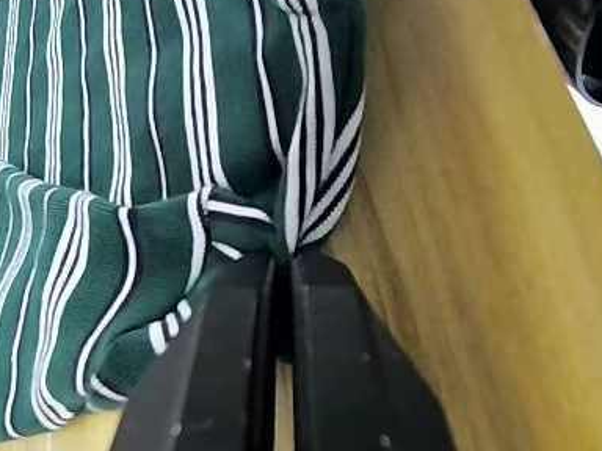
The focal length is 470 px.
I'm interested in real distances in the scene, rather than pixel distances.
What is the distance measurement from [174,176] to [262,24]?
0.127 feet

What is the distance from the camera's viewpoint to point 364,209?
0.095m

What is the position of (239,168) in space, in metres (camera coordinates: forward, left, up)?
(0.098, 0.013, 0.012)

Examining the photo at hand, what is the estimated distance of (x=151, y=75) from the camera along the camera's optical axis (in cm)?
11.9

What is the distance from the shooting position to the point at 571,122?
7.7cm

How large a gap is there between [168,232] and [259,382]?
0.155 ft

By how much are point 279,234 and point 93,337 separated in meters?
0.047

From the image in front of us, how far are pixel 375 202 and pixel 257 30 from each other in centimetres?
4.5

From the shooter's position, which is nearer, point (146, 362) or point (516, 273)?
point (516, 273)

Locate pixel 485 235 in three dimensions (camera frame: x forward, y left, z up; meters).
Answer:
(0.083, -0.031, -0.002)

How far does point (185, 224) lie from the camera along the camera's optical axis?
0.099 metres

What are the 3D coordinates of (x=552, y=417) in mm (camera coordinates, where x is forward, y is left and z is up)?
(69, -34, -26)

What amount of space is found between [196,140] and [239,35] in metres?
0.025

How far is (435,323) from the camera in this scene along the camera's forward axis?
0.084 meters

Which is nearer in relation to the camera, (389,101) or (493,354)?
(493,354)

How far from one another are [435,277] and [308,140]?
0.035 metres

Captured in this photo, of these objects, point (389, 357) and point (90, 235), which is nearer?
point (389, 357)

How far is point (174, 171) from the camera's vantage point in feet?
0.351

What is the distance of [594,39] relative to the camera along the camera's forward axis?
10.5 centimetres

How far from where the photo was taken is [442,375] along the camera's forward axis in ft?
0.264

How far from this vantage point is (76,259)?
10.7 centimetres
